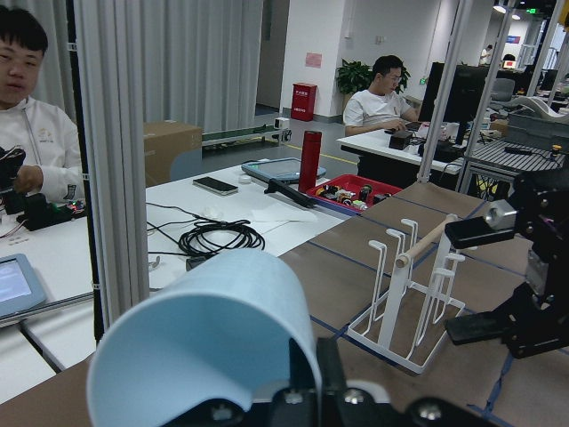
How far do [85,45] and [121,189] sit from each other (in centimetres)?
16.9

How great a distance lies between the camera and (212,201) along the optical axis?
135.7cm

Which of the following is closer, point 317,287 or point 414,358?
point 414,358

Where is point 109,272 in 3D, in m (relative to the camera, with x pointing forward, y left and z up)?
(0.543, 0.233, -0.075)

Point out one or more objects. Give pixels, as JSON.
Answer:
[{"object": "seated person", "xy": [378, 93]}]

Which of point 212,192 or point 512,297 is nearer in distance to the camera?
point 512,297

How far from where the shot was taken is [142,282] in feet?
1.937

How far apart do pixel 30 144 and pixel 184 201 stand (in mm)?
549

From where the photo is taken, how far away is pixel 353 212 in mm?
1308

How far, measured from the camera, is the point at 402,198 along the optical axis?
1.337 metres

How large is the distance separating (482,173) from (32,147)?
1.799 metres

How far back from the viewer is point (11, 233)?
1.046m

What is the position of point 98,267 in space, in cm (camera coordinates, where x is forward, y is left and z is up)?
(55.4, 25.3, -7.0)

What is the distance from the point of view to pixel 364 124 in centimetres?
284.7

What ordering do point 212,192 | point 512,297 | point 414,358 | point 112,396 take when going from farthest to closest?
point 212,192
point 414,358
point 512,297
point 112,396

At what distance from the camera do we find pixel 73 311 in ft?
2.602

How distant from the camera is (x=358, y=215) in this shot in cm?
117.1

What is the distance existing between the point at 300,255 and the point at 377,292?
265mm
